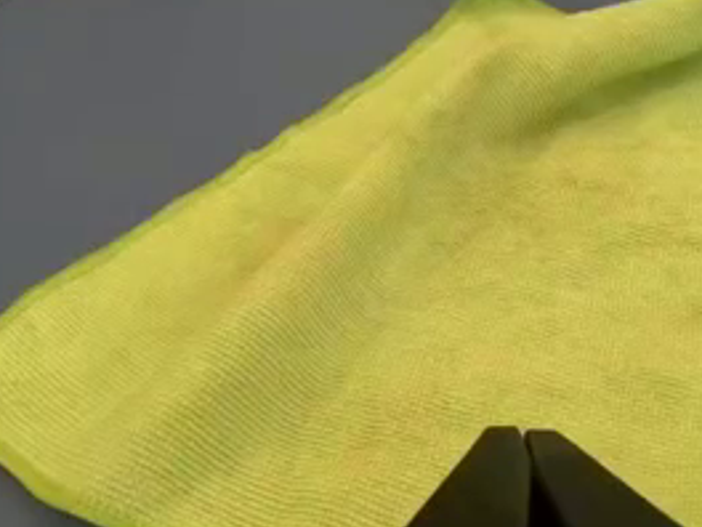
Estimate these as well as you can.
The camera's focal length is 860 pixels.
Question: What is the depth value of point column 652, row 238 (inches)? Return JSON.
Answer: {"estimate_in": 9.9}

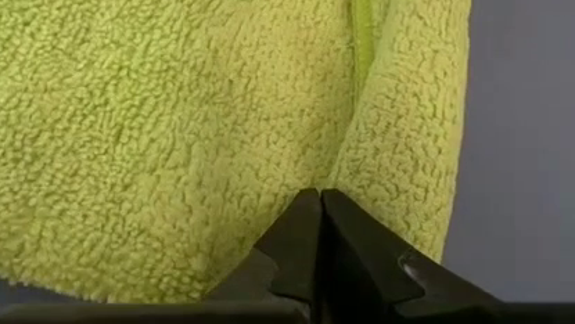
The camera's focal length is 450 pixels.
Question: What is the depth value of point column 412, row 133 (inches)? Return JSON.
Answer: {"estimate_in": 4.2}

